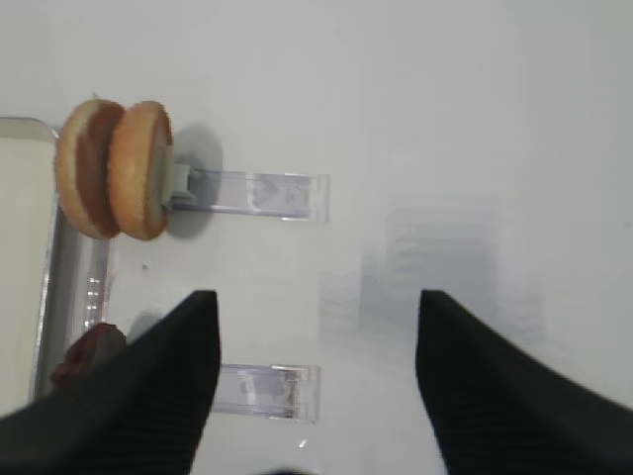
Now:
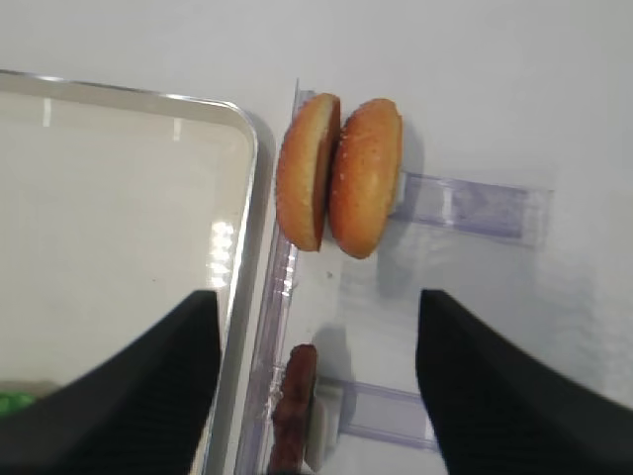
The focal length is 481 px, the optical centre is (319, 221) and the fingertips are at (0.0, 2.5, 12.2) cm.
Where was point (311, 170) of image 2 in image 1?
[72, 159]
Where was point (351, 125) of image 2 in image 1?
[117, 122]
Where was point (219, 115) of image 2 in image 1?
[25, 130]
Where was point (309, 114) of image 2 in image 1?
[74, 114]
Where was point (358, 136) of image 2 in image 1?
[118, 129]
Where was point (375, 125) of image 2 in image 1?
[132, 119]
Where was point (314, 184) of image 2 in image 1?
[76, 171]
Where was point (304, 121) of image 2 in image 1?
[70, 120]
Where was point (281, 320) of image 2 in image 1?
[100, 313]
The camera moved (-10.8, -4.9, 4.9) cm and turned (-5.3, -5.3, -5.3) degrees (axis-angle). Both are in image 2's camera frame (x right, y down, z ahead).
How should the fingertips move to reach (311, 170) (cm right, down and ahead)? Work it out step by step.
In image 1: (72, 159)
Lens distortion: small
Without the rotation = (72, 159) rotated by (5.3, 5.3, 5.3) degrees = (130, 96)
Parallax in x = 130 - 311 = -181 px
Pixels from centre = 130 - 319 = -189 px
Depth = (focal length × move right - pixels from centre × move ahead) / parallax = (481 × (-10.8) - (-189) × 4.9) / (-181) = (-5194.8 - (-926.1)) / (-181) = -4268.7 / (-181) = 23.6 cm
Right of the camera = (x - centre x) × depth / focal length = (311 - 319) × 23.6 / 481 = -0.4 cm
Down from the camera = (y - centre y) × depth / focal length = (170 - 221) × 23.6 / 481 = -2.5 cm
From the fingertips = (right, down, depth) - fingertips = (-0.4, -2.5, 23.6) - (0.0, 2.5, 12.2) = (-0.4, -5.0, 11.4) cm
If I closed now, would that point be between the fingertips? no
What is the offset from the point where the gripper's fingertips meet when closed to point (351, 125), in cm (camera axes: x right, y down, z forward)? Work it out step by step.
In image 1: (117, 122)
Lens distortion: small
Without the rotation = (117, 122) rotated by (5.3, 5.3, 5.3) degrees = (175, 62)
Parallax in x = 175 - 351 = -176 px
Pixels from centre = 175 - 319 = -144 px
Depth = (focal length × move right - pixels from centre × move ahead) / parallax = (481 × (-10.8) - (-144) × 4.9) / (-176) = (-5194.8 - (-705.6)) / (-176) = -4489.2 / (-176) = 25.5 cm
Right of the camera = (x - centre x) × depth / focal length = (351 - 319) × 25.5 / 481 = 1.7 cm
Down from the camera = (y - centre y) × depth / focal length = (125 - 221) × 25.5 / 481 = -5.1 cm
From the fingertips = (right, down, depth) - fingertips = (1.7, -5.1, 25.5) - (0.0, 2.5, 12.2) = (1.7, -7.6, 13.3) cm
If I closed now, would that point be between the fingertips? no
